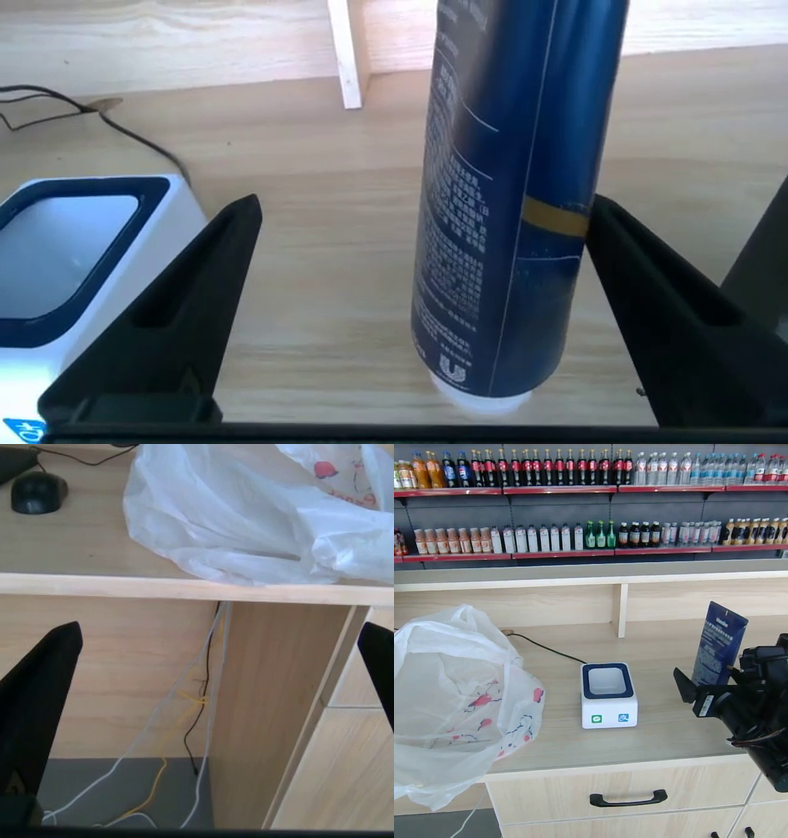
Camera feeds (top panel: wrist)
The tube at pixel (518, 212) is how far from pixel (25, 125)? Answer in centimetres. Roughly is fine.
58 centimetres
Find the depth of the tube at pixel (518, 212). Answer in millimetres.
90 millimetres
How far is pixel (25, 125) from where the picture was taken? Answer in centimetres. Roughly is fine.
45 centimetres
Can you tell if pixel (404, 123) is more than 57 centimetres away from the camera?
Nope
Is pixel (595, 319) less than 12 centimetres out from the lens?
Nope
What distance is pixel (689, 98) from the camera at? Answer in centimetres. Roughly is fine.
34 centimetres
